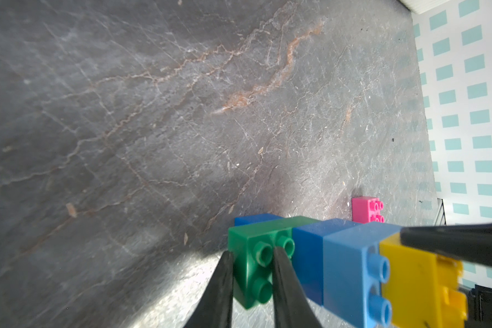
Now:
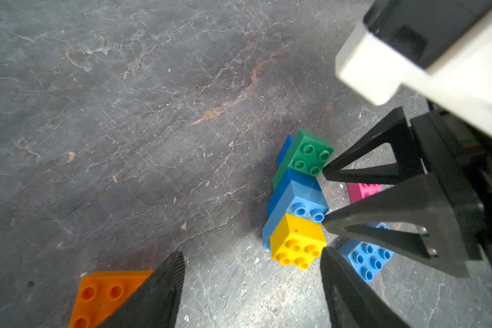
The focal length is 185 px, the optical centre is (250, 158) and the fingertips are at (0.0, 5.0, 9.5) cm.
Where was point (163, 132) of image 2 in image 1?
[169, 120]
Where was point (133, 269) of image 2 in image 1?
out of view
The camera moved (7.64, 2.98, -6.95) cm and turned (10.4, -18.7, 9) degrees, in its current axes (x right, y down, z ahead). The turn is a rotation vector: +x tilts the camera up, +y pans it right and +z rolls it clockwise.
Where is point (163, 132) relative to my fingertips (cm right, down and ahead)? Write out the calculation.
Match in image 1: (169, 120)
Lens distortion: small
Without the rotation = (169, 120) rotated by (-10.4, 18.7, -9) degrees = (233, 163)
Disparity in x = 233 - 163 = 70 px
Pixels from centre = 233 - 250 = -17 px
Depth = (focal length × move right - pixels from centre × move ahead) / disparity = (185 × 7.64 - (-17) × (-6.95)) / 70 = (1413.4 - 118.15) / 70 = 1295.25 / 70 = 18.5 cm
Right of the camera = (x - centre x) × depth / focal length = (163 - 250) × 18.5 / 185 = -8.7 cm
Down from the camera = (y - centre y) × depth / focal length = (132 - 158) × 18.5 / 185 = -2.6 cm
From the fingertips = (right, down, depth) - fingertips = (-8.7, -2.6, 18.5) - (0.0, 5.0, 9.5) = (-8.7, -7.6, 9.0) cm
Would closing now pinch that exact spot? no
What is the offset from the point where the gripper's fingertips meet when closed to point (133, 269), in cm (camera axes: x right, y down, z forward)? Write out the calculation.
Match in image 1: out of view, so can't triangulate
Estimated depth ≈ 15.0 cm
Right of the camera ≈ -9.5 cm
Down from the camera ≈ 8.5 cm
From the fingertips = (right, down, depth) - fingertips = (-9.5, 8.5, 15.0) - (0.0, 5.0, 9.5) = (-9.5, 3.5, 5.5) cm
Would closing now pinch that exact spot? no
